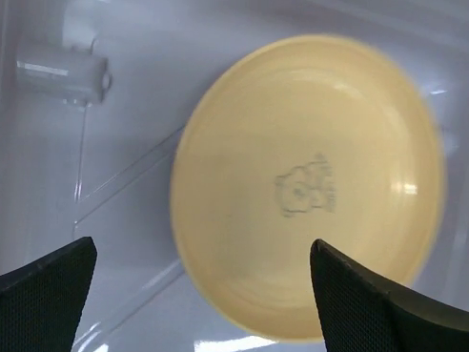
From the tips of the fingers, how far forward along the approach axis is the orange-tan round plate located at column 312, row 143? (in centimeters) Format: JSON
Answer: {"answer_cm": 10.5}
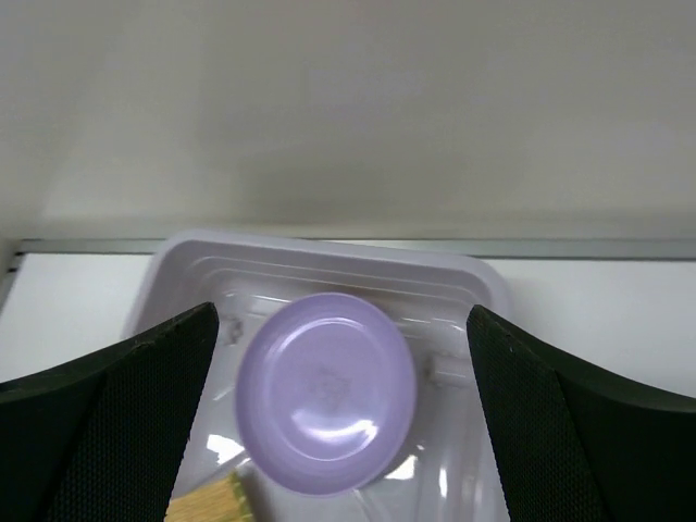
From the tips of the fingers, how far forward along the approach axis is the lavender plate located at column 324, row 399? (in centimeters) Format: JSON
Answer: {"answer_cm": 9.2}
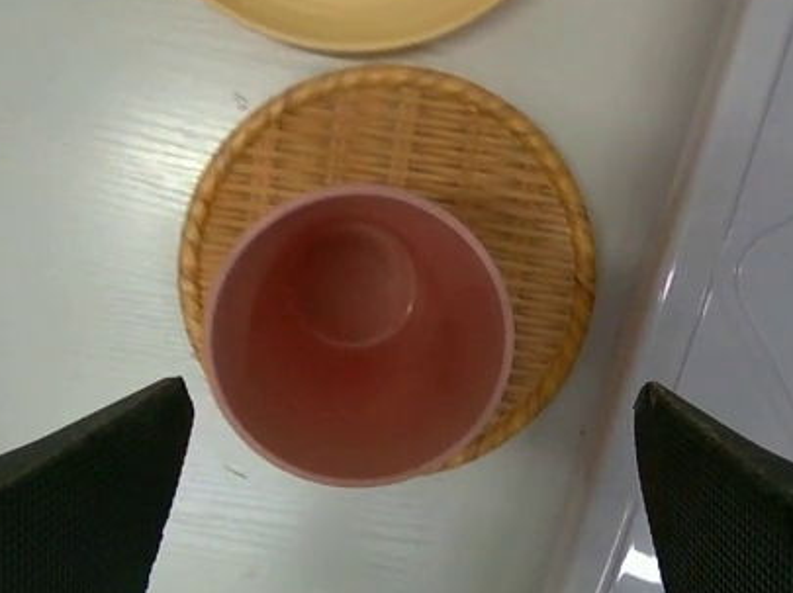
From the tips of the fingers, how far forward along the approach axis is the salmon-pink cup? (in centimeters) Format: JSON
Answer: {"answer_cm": 13.1}
